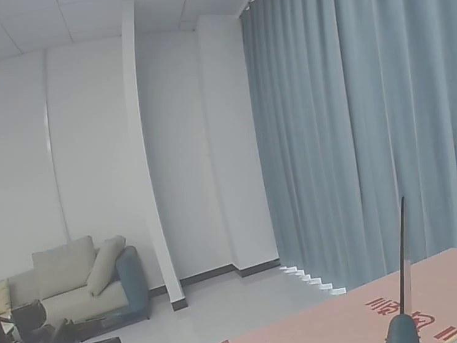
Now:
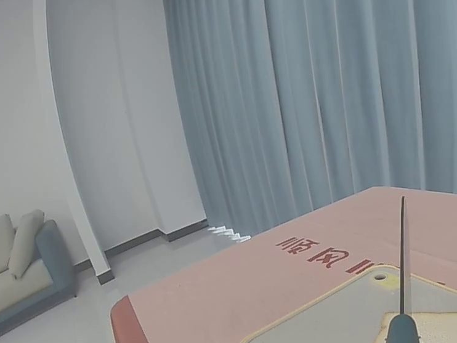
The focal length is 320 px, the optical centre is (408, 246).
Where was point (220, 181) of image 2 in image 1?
[295, 225]
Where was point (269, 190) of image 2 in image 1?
[342, 237]
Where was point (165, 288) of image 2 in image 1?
[264, 337]
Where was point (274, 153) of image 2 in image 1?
[349, 203]
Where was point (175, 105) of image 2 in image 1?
[255, 151]
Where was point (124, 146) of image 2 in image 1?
[205, 185]
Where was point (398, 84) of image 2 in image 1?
out of view
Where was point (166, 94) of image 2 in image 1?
[247, 140]
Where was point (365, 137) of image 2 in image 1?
[438, 192]
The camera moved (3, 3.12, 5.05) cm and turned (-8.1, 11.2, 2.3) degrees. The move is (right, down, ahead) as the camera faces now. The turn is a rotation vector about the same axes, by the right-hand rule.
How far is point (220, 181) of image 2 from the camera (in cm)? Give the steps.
Match in image 1: (295, 225)
Lens distortion: too large to triangulate
Estimated depth: about 250.4 cm
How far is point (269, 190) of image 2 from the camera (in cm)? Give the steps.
Match in image 1: (342, 237)
Lens distortion: too large to triangulate
Estimated depth: about 206.0 cm
